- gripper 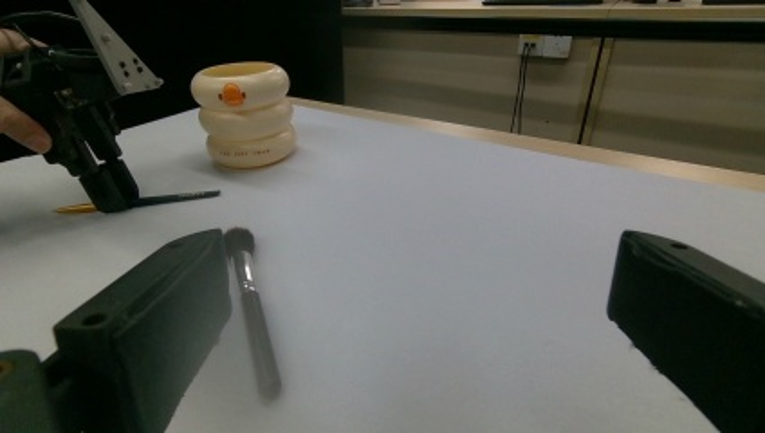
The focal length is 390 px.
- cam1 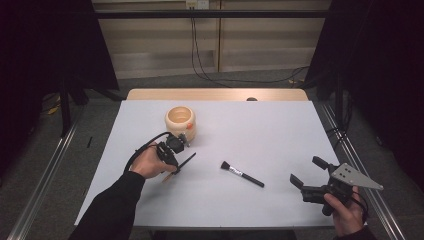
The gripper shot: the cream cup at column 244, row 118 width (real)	9.9cm
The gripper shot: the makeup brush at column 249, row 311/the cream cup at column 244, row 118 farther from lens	the cream cup
